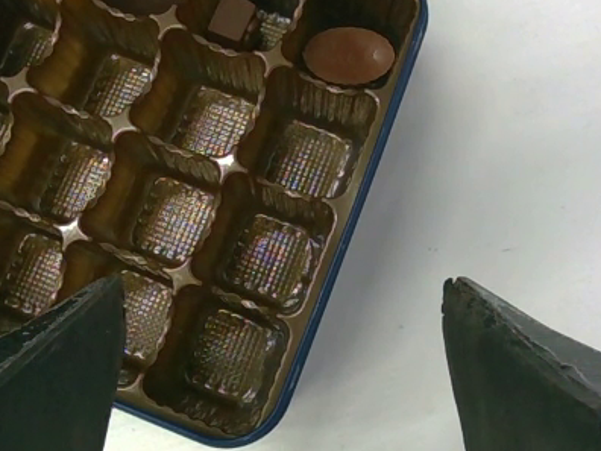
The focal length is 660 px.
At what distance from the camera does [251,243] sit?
0.27 m

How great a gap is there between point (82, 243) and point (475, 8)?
198 millimetres

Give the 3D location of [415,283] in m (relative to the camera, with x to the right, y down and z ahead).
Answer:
(0.047, 0.024, 0.274)

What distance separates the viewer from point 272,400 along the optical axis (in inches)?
8.45

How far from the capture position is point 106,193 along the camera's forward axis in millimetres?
243

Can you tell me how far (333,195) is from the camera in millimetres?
275

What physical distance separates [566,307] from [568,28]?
4.87 inches

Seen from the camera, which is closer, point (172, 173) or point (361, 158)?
point (361, 158)

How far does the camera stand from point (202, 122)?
28.2 centimetres

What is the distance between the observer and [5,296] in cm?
27.1

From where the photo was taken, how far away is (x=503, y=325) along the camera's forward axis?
0.11 meters

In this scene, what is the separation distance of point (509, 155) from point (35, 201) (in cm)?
20.2

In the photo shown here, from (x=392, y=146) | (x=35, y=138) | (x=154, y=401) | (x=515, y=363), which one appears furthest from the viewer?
(x=392, y=146)

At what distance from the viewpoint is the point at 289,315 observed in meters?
0.22

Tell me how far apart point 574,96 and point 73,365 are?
249 mm

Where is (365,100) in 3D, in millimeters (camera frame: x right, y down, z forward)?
(24, -46, 243)

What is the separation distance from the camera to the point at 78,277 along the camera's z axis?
24.2cm

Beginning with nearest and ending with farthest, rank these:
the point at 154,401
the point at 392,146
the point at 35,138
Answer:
the point at 154,401 < the point at 35,138 < the point at 392,146

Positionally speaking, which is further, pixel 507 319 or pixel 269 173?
pixel 269 173

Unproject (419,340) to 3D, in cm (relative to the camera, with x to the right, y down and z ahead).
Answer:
(4.9, 4.7, 27.0)

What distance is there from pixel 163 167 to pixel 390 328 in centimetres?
11.5

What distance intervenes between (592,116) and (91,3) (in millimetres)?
213
